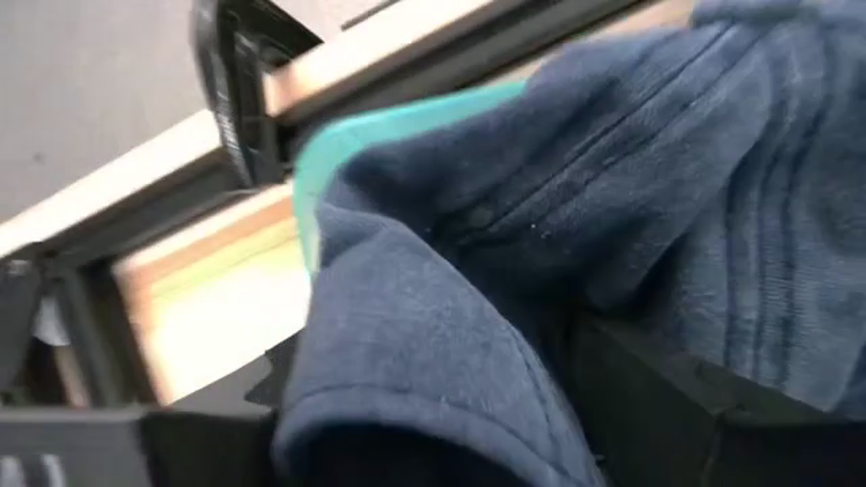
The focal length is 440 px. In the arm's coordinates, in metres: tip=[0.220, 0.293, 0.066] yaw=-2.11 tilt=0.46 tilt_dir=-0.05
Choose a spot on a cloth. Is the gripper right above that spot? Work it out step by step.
Cloth: at (447, 311)
Spot straight below the gripper: (476, 323)
Gap right in the image ≈ 0.000 m
Gap up in the image ≈ 0.006 m
Image right, in the arm's axes = (cos(yaw), sin(yaw)) = (cos(-2.11), sin(-2.11)) = (-0.513, -0.858)
Image up, in the arm's axes = (-sin(yaw), cos(yaw)) = (0.858, -0.513)
Move = gap right × image right + gap up × image up = 0.000 × (-0.513, -0.858) + 0.006 × (0.858, -0.513) = (0.005, -0.003) m
Goal = tip + move = (0.220, 0.293) + (0.005, -0.003) = (0.225, 0.290) m
Distance to move = √(0.005² + (-0.003)²) = 0.006 m
Lined up (within 0.02 m)? 0.006 < 0.02, so yes
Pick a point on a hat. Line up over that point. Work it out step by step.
Hat: at (406, 352)
Spot straight below the gripper: (476, 323)
Gap right in the image ≈ -0.005 m
Gap up in the image ≈ 0.001 m
Image right, in the arm's axes = (cos(yaw), sin(yaw)) = (cos(-2.11), sin(-2.11)) = (-0.513, -0.858)
Image up, in the arm's axes = (-sin(yaw), cos(yaw)) = (0.858, -0.513)
Move = gap right × image right + gap up × image up = -0.005 × (-0.513, -0.858) + 0.001 × (0.858, -0.513) = (0.003, 0.004) m
Goal = tip + move = (0.220, 0.293) + (0.003, 0.004) = (0.223, 0.297) m
Distance to move = √(0.003² + 0.004²) = 0.005 m
Lined up before moving (within 0.02 m)? 0.005 < 0.02, so yes
